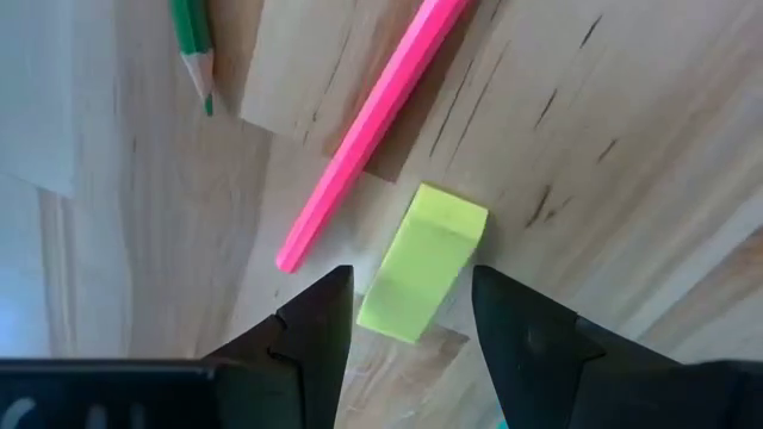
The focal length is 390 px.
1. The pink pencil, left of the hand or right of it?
Left.
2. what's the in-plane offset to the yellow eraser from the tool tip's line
Right by 0.001 m; up by 0.007 m.
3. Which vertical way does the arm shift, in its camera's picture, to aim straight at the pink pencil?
Up.
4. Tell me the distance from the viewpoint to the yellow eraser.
0.107 m.
